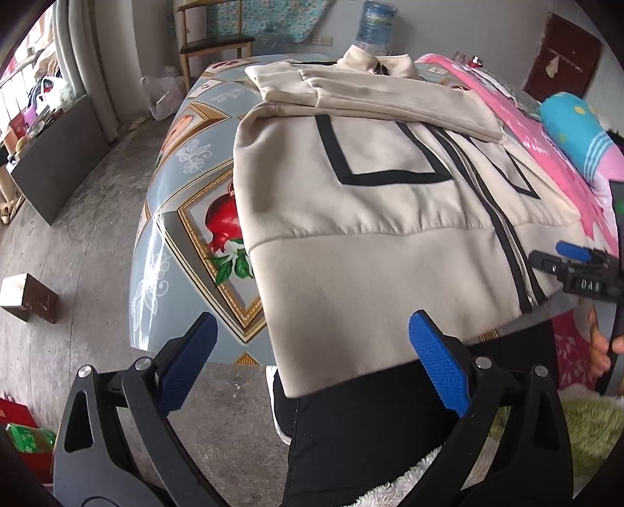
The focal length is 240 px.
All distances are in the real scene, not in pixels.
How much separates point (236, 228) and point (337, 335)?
0.100m

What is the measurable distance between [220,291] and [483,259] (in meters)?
0.204

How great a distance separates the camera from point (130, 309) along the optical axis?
142mm

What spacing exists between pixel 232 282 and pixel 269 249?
0.107 ft

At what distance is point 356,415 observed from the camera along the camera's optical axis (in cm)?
14.9

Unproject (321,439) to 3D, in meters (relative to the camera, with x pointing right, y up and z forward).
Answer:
(0.006, -0.154, 0.148)

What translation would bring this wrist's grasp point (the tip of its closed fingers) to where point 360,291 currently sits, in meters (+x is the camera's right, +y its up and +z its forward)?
(0.030, 0.008, 0.015)

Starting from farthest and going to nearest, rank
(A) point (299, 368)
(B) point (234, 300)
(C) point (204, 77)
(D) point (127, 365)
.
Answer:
(D) point (127, 365) → (C) point (204, 77) → (B) point (234, 300) → (A) point (299, 368)

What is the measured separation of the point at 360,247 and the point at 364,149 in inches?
4.61

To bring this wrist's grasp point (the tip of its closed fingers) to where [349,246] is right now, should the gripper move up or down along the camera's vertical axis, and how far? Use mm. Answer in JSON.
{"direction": "up", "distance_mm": 36}

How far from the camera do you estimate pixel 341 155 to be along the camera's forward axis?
8.36 inches

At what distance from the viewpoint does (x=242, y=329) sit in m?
0.134

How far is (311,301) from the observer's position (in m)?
0.135

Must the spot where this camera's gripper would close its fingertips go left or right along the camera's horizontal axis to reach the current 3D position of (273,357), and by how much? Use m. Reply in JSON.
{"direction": "left", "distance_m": 0.023}

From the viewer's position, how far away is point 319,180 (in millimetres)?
184

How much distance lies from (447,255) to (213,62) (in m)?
2.018

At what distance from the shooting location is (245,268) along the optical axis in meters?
0.151

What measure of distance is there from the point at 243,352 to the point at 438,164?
243 mm

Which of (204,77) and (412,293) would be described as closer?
(412,293)

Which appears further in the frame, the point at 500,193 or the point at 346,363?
the point at 500,193

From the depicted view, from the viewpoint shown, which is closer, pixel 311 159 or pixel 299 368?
pixel 299 368

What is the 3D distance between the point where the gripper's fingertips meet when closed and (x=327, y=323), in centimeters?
1.1

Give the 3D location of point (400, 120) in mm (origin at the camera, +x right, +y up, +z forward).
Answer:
(115, 169, 271)

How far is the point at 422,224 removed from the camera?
0.557 ft

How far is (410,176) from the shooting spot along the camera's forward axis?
0.199m

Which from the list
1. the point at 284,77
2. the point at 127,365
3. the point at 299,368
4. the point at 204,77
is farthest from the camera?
the point at 127,365

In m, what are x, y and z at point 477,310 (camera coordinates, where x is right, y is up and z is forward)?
(0.123, -0.047, 0.146)
